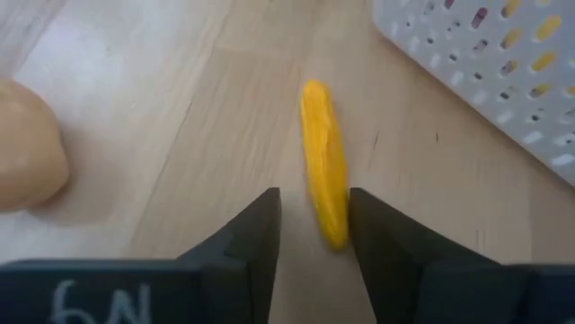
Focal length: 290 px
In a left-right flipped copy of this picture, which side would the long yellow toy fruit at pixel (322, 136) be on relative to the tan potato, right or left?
Left.
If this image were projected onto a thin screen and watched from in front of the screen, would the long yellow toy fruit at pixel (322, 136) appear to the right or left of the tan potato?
Right.
